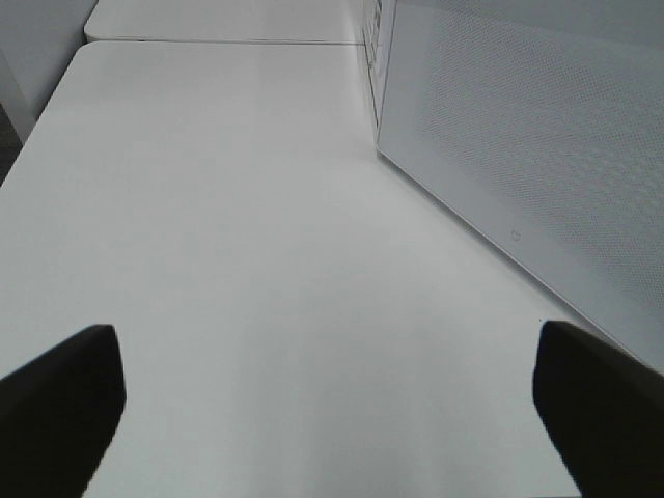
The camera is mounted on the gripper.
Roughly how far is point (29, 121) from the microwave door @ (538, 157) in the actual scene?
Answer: 0.529 m
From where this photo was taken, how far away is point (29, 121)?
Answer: 0.574 m
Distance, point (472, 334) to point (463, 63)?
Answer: 0.205 m
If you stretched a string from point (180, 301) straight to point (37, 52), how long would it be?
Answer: 0.370 m
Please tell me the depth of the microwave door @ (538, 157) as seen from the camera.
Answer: 0.363 m
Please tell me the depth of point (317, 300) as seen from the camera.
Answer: 0.403 m
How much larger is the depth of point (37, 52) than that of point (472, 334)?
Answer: 0.186 m
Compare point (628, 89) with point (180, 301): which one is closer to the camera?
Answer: Point (628, 89)
